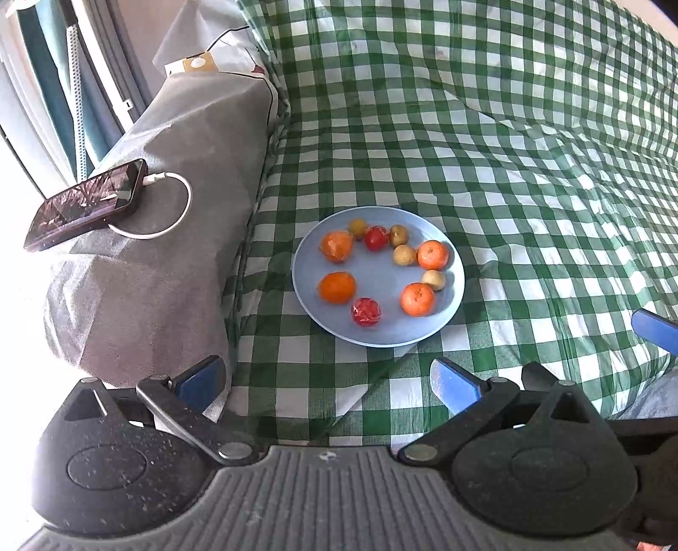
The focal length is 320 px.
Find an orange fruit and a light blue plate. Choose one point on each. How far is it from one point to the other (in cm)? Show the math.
Orange fruit: at (337, 285), depth ≈ 32.9 cm
Light blue plate: at (380, 280), depth ≈ 35.8 cm
Offset across the image ≈ 4.9 cm
Depth offset = 35.8 − 32.9 = 2.9 cm
Total distance = √(offset across the image² + depth offset²) = √(4.9² + 2.9²) = 5.7 cm
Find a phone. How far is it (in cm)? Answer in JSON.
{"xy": [106, 198], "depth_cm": 22.8}
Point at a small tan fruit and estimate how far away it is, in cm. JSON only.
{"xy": [432, 278], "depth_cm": 33.7}
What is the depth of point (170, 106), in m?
0.342
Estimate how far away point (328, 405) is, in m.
0.287
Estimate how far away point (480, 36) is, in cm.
44.4
